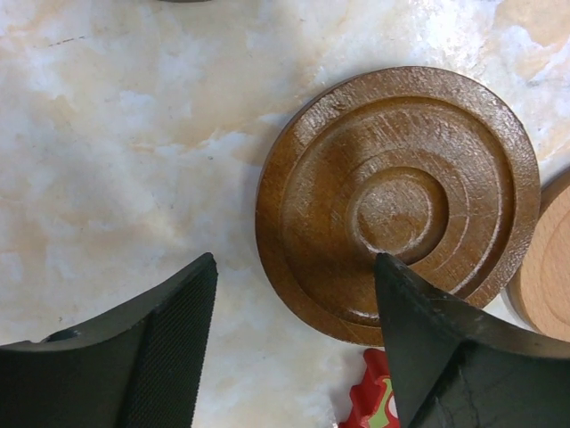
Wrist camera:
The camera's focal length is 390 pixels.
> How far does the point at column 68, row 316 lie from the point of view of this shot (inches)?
It's 6.2 inches away.
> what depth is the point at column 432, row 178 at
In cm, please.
About 14.3 centimetres.
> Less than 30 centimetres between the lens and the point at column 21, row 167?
yes
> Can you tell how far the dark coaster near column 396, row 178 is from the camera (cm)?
Maybe 14.2 centimetres.
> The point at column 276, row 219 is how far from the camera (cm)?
About 14.1 centimetres.
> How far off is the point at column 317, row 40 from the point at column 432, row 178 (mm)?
I'd say 65 millimetres.
